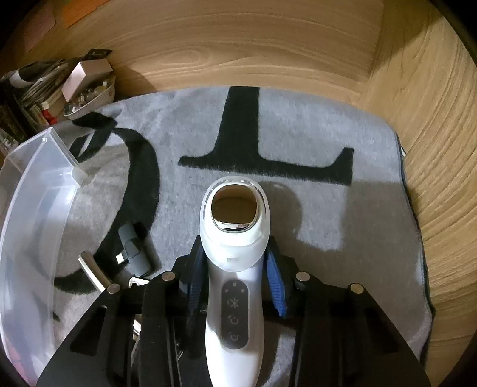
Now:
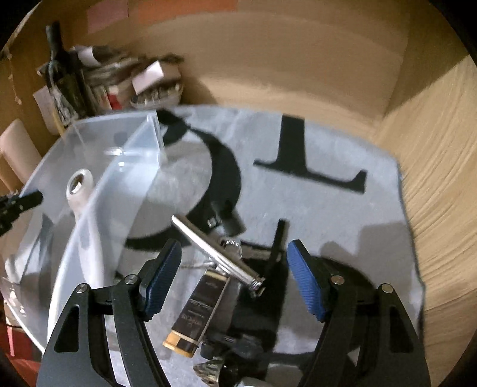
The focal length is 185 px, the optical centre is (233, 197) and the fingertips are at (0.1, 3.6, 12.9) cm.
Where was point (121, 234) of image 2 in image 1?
[47, 274]
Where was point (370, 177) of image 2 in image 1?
[359, 156]
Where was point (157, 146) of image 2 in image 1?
[69, 163]
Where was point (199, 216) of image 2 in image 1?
[109, 248]
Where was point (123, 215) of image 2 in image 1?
[48, 249]
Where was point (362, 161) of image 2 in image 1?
[345, 134]
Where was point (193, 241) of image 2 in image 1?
[97, 286]
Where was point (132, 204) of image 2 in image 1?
[55, 236]
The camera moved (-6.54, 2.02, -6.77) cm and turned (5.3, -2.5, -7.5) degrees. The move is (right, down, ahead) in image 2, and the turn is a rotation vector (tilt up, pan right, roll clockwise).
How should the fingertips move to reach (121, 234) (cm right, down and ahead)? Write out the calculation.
In image 1: (47, 274)
Lens distortion: too large to triangulate
Depth by eye ≈ 16.0 cm
Right of the camera ≈ -11.4 cm
Down from the camera ≈ 3.8 cm
Offset = (right, down, depth) − fingertips = (-11.4, 3.8, 16.0) − (0.1, 3.6, 12.9) = (-11.5, 0.2, 3.1) cm
Between the fingers? no
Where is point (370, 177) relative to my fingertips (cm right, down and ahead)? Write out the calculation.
In image 1: (359, 156)
Lens distortion: too large to triangulate
Depth by eye ≈ 22.7 cm
Right of the camera ≈ 21.3 cm
Down from the camera ≈ -3.1 cm
Offset = (right, down, depth) − fingertips = (21.3, -3.1, 22.7) − (0.1, 3.6, 12.9) = (21.2, -6.7, 9.8) cm
Between the fingers? no
